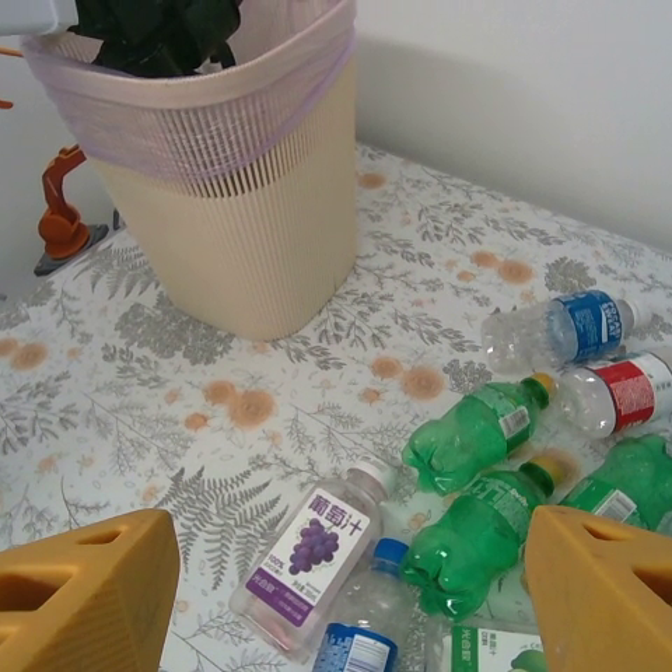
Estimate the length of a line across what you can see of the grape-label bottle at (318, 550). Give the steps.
Physical span ~ 6.0 cm
Edges: (283, 529), (350, 569)
Span in pixels = sqrt((350 - 283)**2 + (569 - 529)**2) = 78 px
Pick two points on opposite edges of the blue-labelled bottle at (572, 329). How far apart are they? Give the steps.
Physical span ~ 17.0 cm
Edges: (486, 352), (648, 310)
Span in pixels = sqrt((648 - 486)**2 + (352 - 310)**2) = 167 px
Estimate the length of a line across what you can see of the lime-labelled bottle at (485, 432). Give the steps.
Physical span ~ 5.9 cm
Edges: (462, 399), (503, 459)
Span in pixels = sqrt((503 - 462)**2 + (459 - 399)**2) = 73 px
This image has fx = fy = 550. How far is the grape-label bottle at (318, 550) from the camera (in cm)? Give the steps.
Depth = focal length * physical span / span in pixels = 550 * 6.0 / 78 = 42.3 cm
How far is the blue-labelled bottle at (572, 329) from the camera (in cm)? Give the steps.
Depth = focal length * physical span / span in pixels = 550 * 17.0 / 167 = 56.0 cm
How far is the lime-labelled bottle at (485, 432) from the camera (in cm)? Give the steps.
Depth = focal length * physical span / span in pixels = 550 * 5.9 / 73 = 44.5 cm
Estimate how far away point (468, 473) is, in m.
0.436
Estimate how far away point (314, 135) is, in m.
0.478
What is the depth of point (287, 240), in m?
0.517
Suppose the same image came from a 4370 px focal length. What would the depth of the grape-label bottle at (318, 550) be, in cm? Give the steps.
Depth = focal length * physical span / span in pixels = 4370 * 6.0 / 78 = 336.2 cm
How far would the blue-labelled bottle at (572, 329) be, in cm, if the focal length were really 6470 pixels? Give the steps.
Depth = focal length * physical span / span in pixels = 6470 * 17.0 / 167 = 658.6 cm
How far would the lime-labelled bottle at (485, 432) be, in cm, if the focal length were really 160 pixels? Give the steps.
Depth = focal length * physical span / span in pixels = 160 * 5.9 / 73 = 12.9 cm
